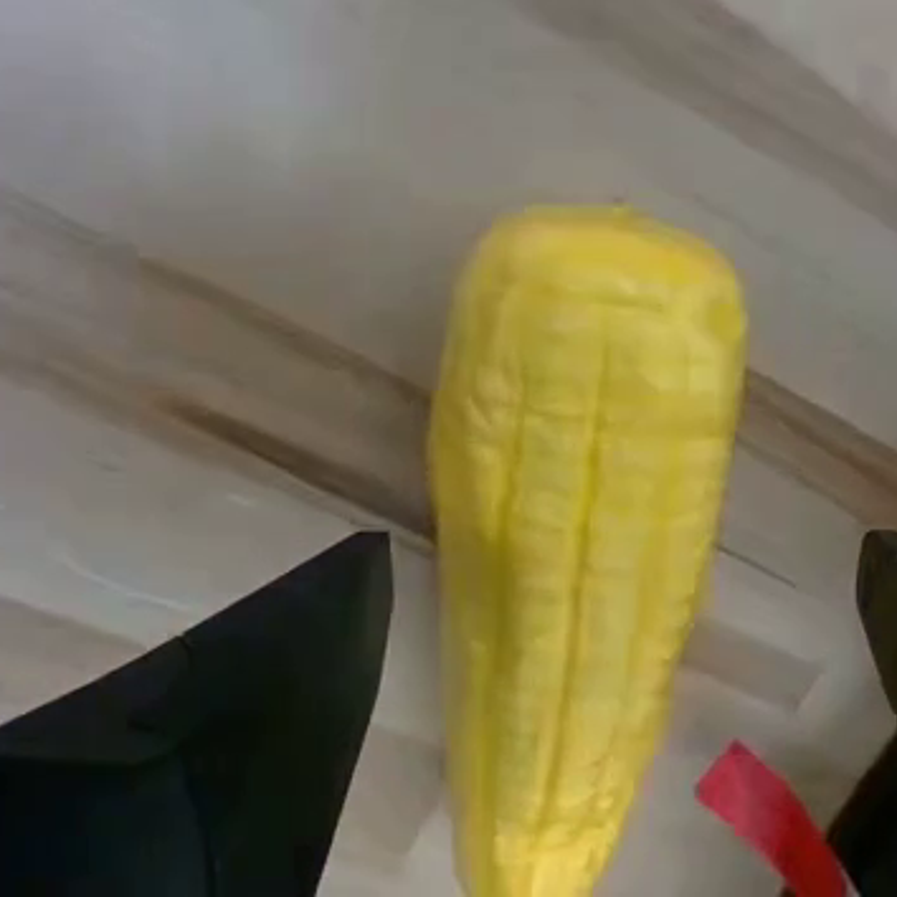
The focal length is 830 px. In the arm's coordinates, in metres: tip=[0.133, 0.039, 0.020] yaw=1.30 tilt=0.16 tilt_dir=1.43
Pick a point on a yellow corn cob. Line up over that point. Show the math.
Yellow corn cob: at (599, 325)
Spot straight below the gripper: (648, 576)
Gap right in the image ~ -0.007 m
Gap up in the image ~ 0.033 m
Image right, in the arm's axes = (cos(yaw), sin(yaw)) = (cos(1.30), sin(1.30)) = (0.267, 0.964)
Image up, in the arm's axes = (-sin(yaw), cos(yaw)) = (-0.964, 0.267)
Move = gap right * image right + gap up * image up = -0.007 * (0.267, 0.964) + 0.033 * (-0.964, 0.267) = (-0.034, 0.002) m
New position = tip + move = (0.133, 0.039) + (-0.034, 0.002) = (0.099, 0.041) m
Length of the move = sqrt((-0.034)**2 + 0.002**2) = 0.034 m
Lined up to begin with (within 0.02 m)? 0.034 >= 0.02, so no
